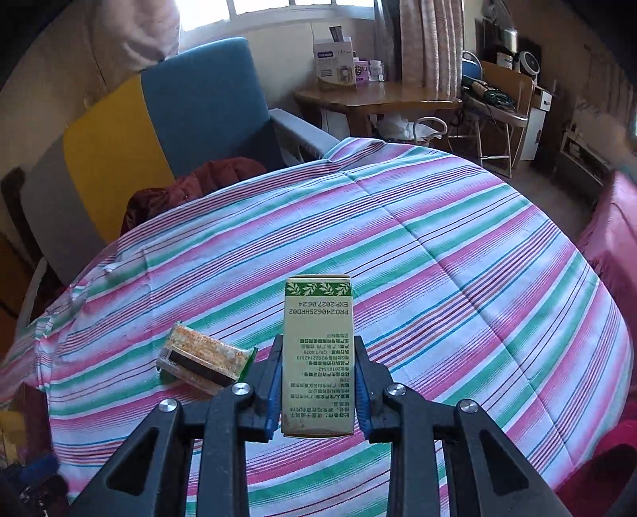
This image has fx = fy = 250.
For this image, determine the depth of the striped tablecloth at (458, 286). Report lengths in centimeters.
Maybe 22 centimeters.

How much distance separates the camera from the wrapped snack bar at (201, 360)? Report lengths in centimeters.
Roughly 19 centimeters from the viewpoint.

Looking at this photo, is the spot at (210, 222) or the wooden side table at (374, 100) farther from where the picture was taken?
The wooden side table at (374, 100) is further away.

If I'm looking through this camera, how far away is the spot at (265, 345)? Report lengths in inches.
Approximately 8 inches.

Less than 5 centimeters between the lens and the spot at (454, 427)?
No.

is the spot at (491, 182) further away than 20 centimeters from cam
Yes.

